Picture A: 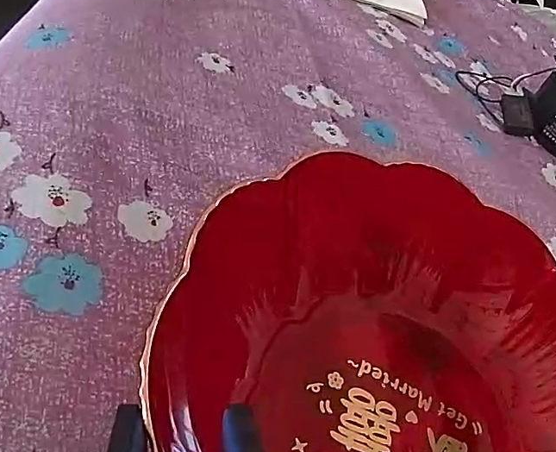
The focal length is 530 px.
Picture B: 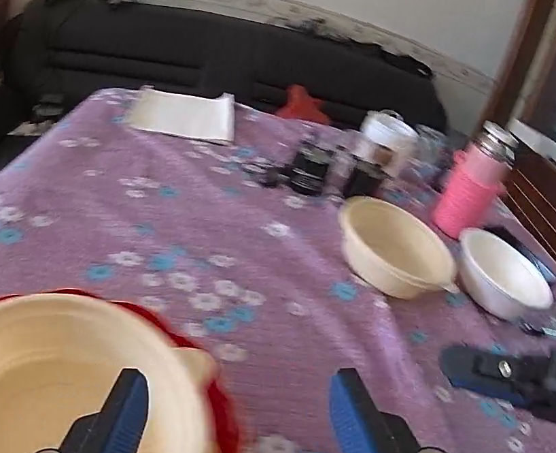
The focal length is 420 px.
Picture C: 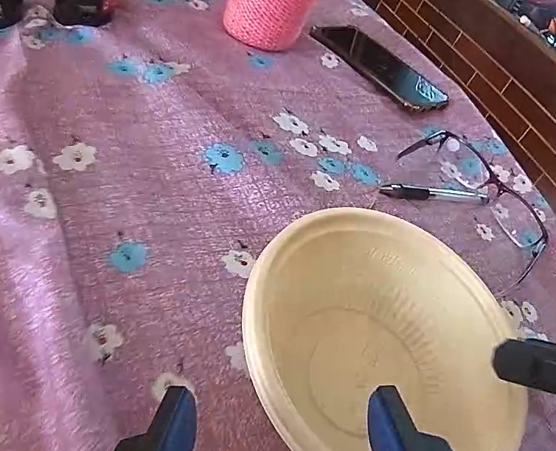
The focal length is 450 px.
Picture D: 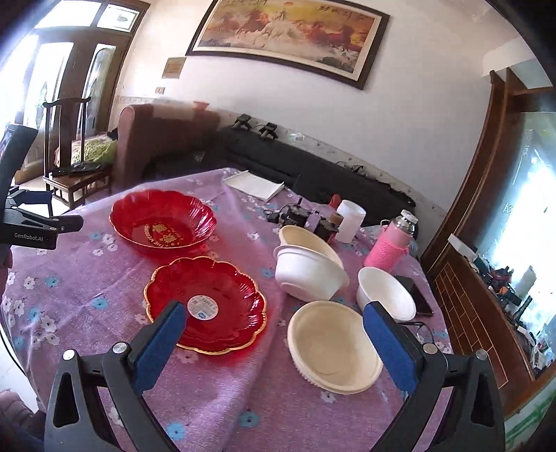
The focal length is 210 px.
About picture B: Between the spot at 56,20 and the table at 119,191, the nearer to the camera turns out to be the table at 119,191.
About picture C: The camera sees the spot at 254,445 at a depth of 17.2 centimeters.
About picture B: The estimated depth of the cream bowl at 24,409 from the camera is 17.5 centimeters.
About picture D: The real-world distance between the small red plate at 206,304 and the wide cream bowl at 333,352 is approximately 19.9 centimeters.
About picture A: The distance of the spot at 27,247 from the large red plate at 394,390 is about 14.2 centimeters.
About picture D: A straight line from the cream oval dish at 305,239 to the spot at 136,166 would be 135.8 centimeters long.
